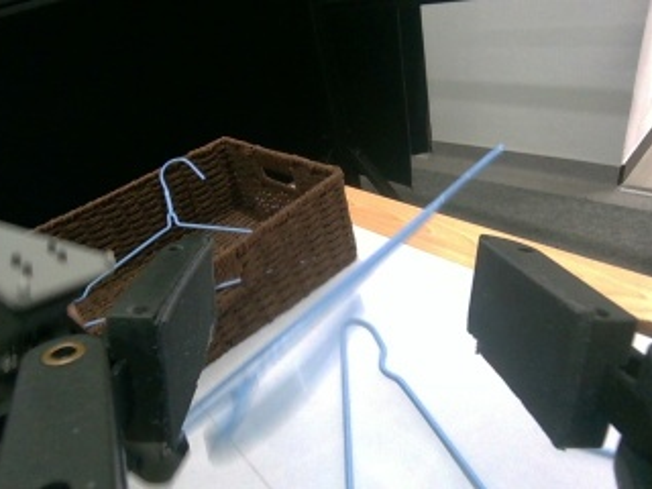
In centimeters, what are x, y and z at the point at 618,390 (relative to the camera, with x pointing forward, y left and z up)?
(7.1, -4.5, -2.3)

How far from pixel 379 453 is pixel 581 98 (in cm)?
151.5

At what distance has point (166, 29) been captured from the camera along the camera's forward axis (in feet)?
3.279

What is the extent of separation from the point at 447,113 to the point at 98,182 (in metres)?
1.372

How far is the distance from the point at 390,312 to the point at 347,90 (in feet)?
2.972

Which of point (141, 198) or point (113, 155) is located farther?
point (113, 155)

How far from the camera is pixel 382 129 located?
4.087 feet

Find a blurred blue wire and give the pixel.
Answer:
(337, 286)

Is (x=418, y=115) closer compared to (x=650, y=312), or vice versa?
(x=650, y=312)

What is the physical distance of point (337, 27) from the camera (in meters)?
1.131

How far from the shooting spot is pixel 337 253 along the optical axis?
51.1cm

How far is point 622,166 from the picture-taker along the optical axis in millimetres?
1515

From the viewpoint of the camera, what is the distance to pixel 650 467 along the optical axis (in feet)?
0.215

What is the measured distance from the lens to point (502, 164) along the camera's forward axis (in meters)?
1.798

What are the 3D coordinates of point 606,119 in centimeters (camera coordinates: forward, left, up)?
(146.5, -90.0, 40.4)

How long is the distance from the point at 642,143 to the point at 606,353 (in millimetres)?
1906

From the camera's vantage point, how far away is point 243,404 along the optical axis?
404 mm

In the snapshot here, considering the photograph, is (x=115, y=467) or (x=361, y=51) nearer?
(x=115, y=467)
